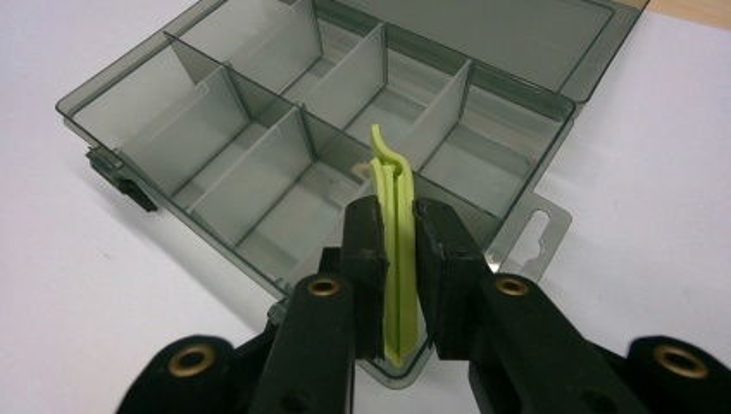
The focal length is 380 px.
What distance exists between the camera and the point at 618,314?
0.496ft

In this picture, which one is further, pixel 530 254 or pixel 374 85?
pixel 374 85

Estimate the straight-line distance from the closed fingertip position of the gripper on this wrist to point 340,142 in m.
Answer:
0.062

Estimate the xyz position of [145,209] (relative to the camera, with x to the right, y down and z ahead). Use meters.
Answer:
(-0.108, 0.002, 0.184)

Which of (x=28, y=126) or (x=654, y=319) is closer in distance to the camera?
(x=654, y=319)

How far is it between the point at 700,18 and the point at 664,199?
0.139 m

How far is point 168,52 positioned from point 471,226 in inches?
7.22

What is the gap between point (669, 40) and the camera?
220 mm

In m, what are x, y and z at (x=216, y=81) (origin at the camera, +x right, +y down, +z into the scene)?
(-0.071, -0.059, 0.178)

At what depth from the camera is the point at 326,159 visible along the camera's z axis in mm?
187

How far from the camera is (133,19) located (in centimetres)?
27.0

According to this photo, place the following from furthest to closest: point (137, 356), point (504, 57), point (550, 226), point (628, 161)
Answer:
point (504, 57)
point (628, 161)
point (137, 356)
point (550, 226)

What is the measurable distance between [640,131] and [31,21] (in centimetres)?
41.0

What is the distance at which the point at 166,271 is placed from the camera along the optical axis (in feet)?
0.574

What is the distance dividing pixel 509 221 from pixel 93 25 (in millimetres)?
315

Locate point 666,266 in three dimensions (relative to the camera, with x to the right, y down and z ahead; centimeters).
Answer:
(12.9, 2.6, 15.9)

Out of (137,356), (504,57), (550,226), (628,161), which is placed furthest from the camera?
(504,57)

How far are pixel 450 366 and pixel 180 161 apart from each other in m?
0.156

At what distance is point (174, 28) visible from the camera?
198 mm

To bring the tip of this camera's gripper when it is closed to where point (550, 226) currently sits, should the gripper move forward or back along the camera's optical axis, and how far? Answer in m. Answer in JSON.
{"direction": "forward", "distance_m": 0.023}

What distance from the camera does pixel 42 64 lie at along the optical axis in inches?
9.96

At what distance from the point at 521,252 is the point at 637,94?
0.134 meters

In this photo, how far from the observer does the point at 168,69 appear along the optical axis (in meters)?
0.206

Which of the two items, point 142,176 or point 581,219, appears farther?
point 581,219

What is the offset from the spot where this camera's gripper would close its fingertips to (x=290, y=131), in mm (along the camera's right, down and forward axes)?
(-42, -39, 54)

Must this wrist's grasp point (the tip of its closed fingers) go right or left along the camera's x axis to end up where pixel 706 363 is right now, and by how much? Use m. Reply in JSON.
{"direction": "right", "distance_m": 0.042}

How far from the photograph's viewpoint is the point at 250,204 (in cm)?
17.1
